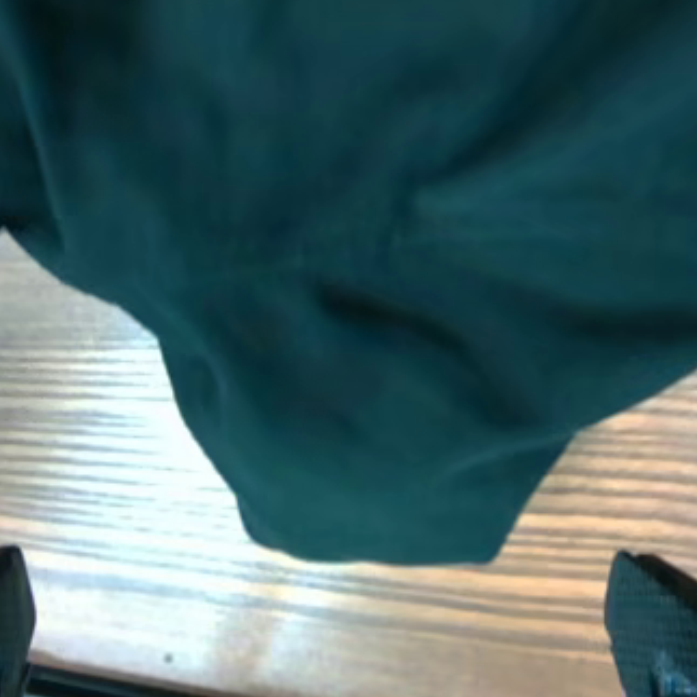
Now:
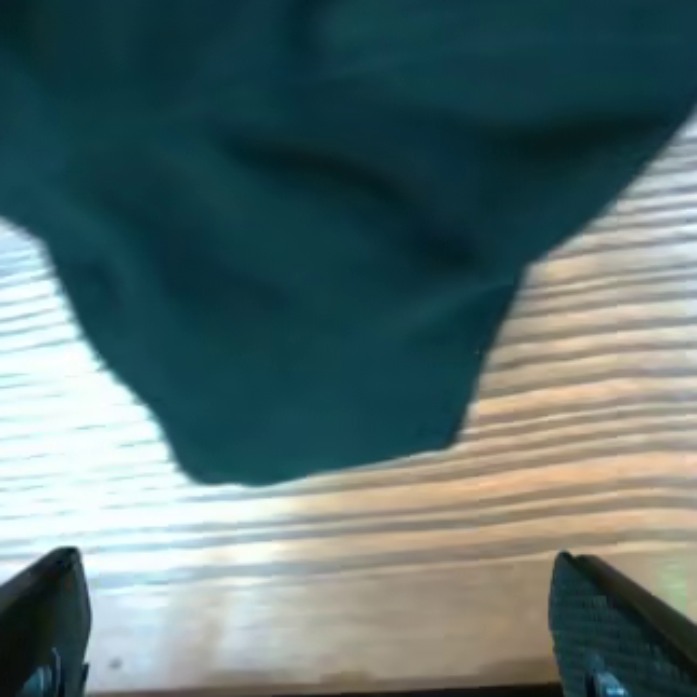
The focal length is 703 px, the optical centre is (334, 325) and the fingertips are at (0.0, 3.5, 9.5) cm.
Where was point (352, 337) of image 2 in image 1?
[411, 462]
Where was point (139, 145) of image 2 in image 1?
[246, 279]
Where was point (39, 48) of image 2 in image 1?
[177, 198]
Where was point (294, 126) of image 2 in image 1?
[385, 281]
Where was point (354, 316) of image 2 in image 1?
[416, 446]
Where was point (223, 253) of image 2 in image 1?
[307, 376]
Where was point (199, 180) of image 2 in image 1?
[294, 314]
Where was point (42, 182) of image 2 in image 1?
[161, 295]
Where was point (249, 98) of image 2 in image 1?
[348, 253]
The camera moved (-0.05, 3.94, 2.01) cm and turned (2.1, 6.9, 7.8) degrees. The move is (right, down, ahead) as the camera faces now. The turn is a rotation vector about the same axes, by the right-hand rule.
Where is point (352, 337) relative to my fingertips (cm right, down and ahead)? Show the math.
Same point in image 1: (411, 462)
Lens distortion: small
Without the rotation = (411, 462) rotated by (-2.1, -6.9, -7.8) degrees = (346, 482)
Disparity in y = 482 - 337 = 145 px
Pixels from centre = 482 - 325 = 157 px
Depth = (focal length * move down - pixels from centre * move ahead) / disparity = (703 * 3.94 - 157 * 2.01) / 145 = (2769.82 - 315.57) / 145 = 2454.25 / 145 = 16.9 cm
Right of the camera = (x - centre x) * depth / focal length = (352 - 334) * 16.9 / 703 = 0.4 cm
Down from the camera = (y - centre y) * depth / focal length = (337 - 325) * 16.9 / 703 = 0.3 cm
Offset = (right, down, depth) - fingertips = (0.4, 0.3, 16.9) - (0.0, 3.5, 9.5) = (0.4, -3.2, 7.4) cm
Between the fingers? no
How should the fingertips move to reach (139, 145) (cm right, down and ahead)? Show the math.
Same point in image 1: (246, 279)
Lens distortion: small
Without the rotation = (246, 279) rotated by (-2.1, -6.9, -7.8) degrees = (155, 322)
Disparity in y = 322 - 145 = 177 px
Pixels from centre = 322 - 325 = -3 px
Depth = (focal length * move down - pixels from centre * move ahead) / disparity = (703 * 3.94 - (-3) * 2.01) / 177 = (2769.82 - (-6.03)) / 177 = 2775.85 / 177 = 15.7 cm
Right of the camera = (x - centre x) * depth / focal length = (139 - 334) * 15.7 / 703 = -4.4 cm
Down from the camera = (y - centre y) * depth / focal length = (145 - 325) * 15.7 / 703 = -4.0 cm
Offset = (right, down, depth) - fingertips = (-4.4, -4.0, 15.7) - (0.0, 3.5, 9.5) = (-4.4, -7.5, 6.2) cm
Between the fingers? no
